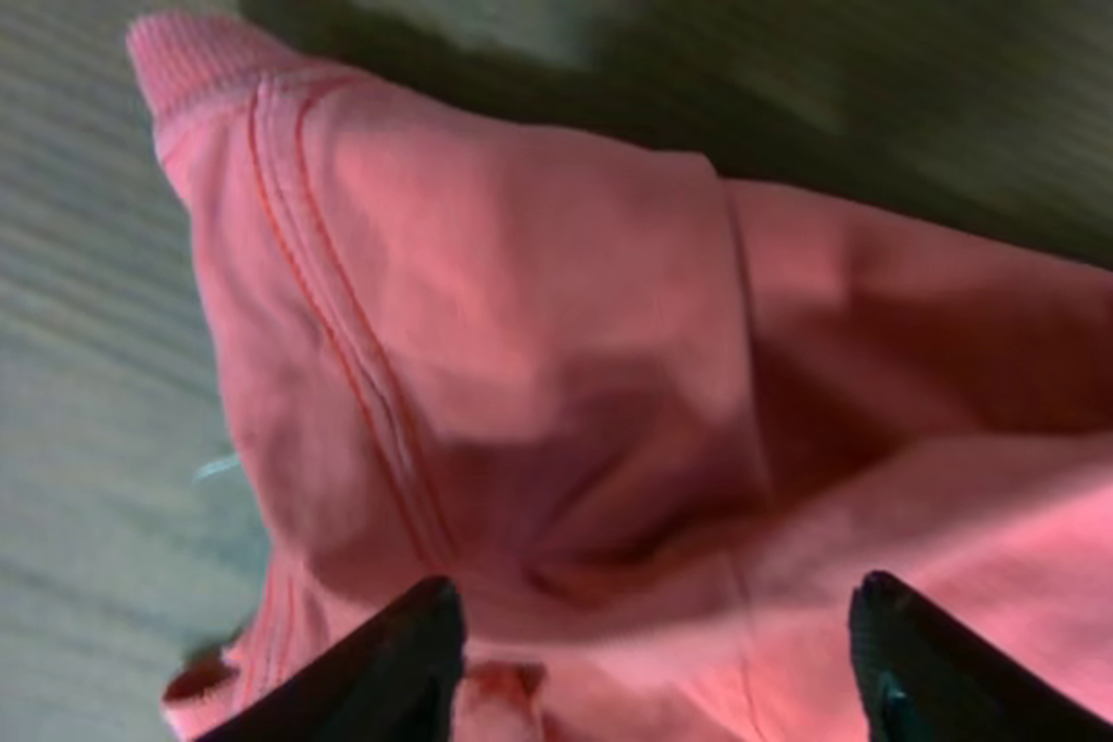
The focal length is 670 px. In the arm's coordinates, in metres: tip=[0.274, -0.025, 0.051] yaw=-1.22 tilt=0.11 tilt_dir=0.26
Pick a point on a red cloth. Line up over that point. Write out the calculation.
Red cloth: pixel (637, 390)
Going straight down, the gripper lands at: (652, 455)
Error right in the picture ≈ -0.003 m
Error up in the picture ≈ 0.016 m
Picture right, in the arm's axes = (cos(yaw), sin(yaw)) = (cos(-1.22), sin(-1.22)) = (0.344, -0.939)
Picture up, in the arm's axes = (-sin(yaw), cos(yaw)) = (0.939, 0.344)
Move = error right * picture right + error up * picture up = -0.003 * (0.344, -0.939) + 0.016 * (0.939, 0.344) = (0.014, 0.008) m
Goal = tip + move = (0.274, -0.025) + (0.014, 0.008) = (0.288, -0.017) m
Distance to move = sqrt(0.014^2 + 0.008^2) = 0.016 m
Already lined up (within 0.02 m)? 0.016 < 0.02, so yes
